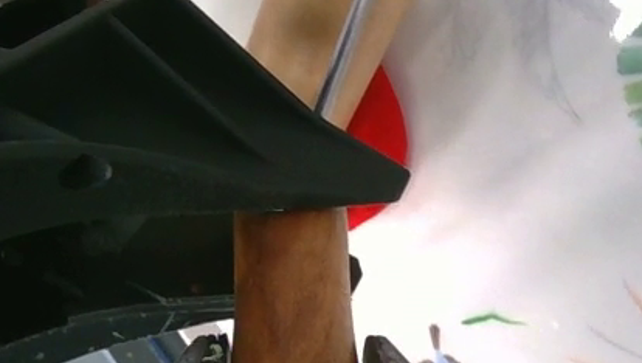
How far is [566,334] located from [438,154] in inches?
2.91

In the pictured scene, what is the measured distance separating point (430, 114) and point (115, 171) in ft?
0.42

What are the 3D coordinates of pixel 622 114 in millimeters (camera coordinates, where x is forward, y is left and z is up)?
(189, -84, 18)

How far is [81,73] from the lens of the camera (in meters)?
0.14

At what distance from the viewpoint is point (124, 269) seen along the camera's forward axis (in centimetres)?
16.7

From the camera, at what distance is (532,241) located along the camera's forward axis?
21.8 centimetres

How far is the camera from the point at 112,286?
0.16m

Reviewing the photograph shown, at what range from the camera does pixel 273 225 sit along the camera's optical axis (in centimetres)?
15.2

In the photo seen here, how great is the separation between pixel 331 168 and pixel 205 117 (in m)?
0.03

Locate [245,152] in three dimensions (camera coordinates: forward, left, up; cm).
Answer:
(15.1, 1.7, 0.6)

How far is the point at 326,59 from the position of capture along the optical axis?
0.19m

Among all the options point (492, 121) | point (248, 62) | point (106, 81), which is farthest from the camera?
point (492, 121)

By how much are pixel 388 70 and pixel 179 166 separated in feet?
0.38

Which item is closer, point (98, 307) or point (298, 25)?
point (98, 307)

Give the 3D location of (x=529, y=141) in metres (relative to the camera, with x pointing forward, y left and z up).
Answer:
(0.209, -0.064, 0.012)

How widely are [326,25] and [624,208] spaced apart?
10.1cm

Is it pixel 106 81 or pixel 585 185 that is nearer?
pixel 106 81

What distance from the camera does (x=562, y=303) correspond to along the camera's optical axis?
0.712ft

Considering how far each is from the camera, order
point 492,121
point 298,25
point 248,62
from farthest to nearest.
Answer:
point 492,121, point 298,25, point 248,62

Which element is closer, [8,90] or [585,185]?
[8,90]

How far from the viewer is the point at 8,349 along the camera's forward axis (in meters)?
0.14

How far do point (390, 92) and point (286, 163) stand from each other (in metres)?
0.09

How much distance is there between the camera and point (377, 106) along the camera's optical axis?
231 mm
